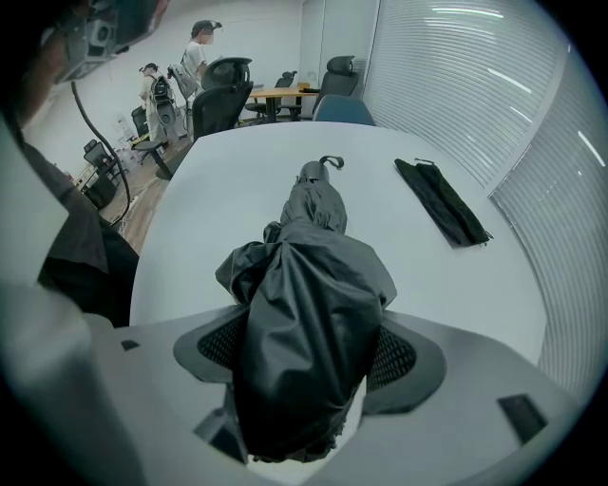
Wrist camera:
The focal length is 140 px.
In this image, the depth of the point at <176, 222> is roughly 197 millimeters.
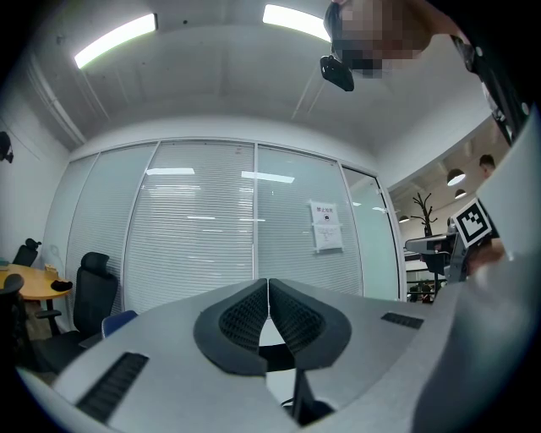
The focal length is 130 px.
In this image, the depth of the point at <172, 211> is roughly 851 millimeters.
